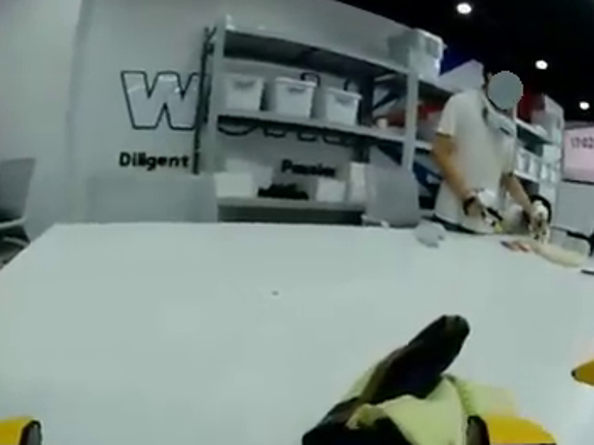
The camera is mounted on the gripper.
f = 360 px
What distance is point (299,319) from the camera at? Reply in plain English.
It's about 46.5 centimetres away.
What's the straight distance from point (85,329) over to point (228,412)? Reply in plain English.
21.3 centimetres or so.
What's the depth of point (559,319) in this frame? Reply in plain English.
Roughly 54.8 centimetres.
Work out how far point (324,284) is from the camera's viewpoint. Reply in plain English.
It's roughly 61.9 centimetres from the lens.
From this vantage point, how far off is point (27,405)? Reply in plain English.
That's 20.4 centimetres.
